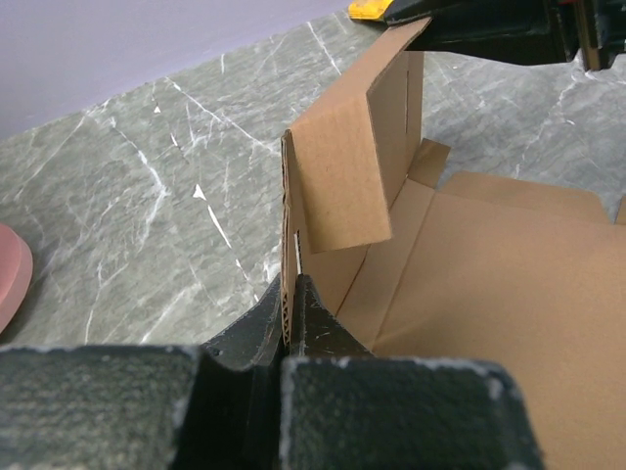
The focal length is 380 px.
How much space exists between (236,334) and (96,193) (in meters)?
0.39

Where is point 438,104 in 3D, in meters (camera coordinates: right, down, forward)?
(0.138, -0.144, 0.413)

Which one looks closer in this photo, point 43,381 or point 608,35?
point 43,381

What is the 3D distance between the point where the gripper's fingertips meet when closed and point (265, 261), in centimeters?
16.4

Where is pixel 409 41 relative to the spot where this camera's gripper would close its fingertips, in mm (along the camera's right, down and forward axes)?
(49, -103, 17)

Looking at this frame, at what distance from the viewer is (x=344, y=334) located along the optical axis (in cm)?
8.8

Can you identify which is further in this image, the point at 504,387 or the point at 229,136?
the point at 229,136

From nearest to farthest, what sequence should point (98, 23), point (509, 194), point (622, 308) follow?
point (622, 308) → point (509, 194) → point (98, 23)

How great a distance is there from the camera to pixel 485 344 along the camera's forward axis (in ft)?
0.79

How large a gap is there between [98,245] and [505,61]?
35.1 centimetres

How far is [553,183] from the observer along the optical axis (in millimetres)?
317

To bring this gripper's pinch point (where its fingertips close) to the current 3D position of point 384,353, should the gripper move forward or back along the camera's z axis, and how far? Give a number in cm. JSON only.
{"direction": "forward", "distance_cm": 9.4}

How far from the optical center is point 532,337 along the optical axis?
9.42 inches

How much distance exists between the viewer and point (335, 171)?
12.2 cm

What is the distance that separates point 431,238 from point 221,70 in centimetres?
40.9

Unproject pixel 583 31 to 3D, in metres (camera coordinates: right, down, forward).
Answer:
(0.114, -0.086, 0.158)

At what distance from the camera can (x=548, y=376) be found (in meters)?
0.22

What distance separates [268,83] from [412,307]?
36.6cm

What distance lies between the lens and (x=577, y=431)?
0.20 meters

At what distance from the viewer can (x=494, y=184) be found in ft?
1.07

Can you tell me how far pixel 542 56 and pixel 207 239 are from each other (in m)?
0.27

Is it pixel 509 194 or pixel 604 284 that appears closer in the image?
pixel 604 284

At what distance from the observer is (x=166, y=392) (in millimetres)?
32

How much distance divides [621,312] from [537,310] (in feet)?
0.16

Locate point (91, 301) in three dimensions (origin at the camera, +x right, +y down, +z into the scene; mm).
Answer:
(-181, 52, 312)

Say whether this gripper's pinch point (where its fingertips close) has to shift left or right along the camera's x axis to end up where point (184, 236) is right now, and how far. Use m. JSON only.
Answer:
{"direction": "left", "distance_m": 0.108}

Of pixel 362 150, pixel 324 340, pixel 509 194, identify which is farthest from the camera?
pixel 509 194
